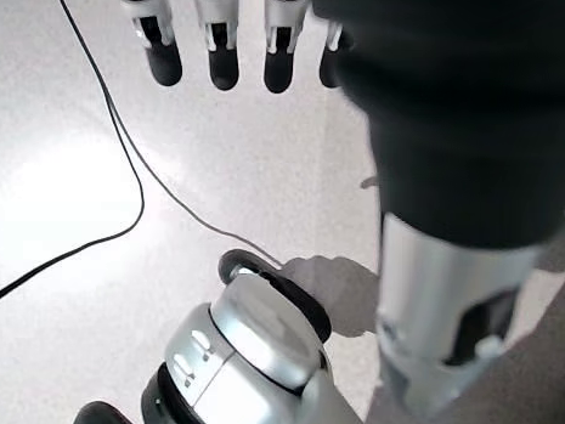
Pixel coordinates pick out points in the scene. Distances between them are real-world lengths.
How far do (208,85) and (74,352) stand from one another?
475 millimetres

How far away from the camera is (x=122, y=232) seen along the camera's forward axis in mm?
572

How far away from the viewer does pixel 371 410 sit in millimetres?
580

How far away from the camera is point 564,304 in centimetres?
62.4

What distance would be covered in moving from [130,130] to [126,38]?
167 millimetres

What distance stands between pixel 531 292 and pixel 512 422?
0.195m

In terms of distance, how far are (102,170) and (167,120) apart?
0.134 m

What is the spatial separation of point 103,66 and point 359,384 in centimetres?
66.1

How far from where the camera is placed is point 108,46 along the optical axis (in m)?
0.624

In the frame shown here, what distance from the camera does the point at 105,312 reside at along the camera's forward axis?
0.551 meters

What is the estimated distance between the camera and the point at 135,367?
21.49 inches

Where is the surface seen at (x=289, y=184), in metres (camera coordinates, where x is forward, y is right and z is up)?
(0.624, 0.011, 0.048)

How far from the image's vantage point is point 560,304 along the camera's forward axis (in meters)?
0.623

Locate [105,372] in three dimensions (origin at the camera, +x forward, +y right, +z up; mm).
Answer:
(538, -264, -237)

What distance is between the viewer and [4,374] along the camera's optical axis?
20.32 inches

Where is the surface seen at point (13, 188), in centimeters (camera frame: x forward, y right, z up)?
(56.2, -42.5, 3.7)

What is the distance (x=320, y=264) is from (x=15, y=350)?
476mm

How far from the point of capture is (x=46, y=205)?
1.851 ft
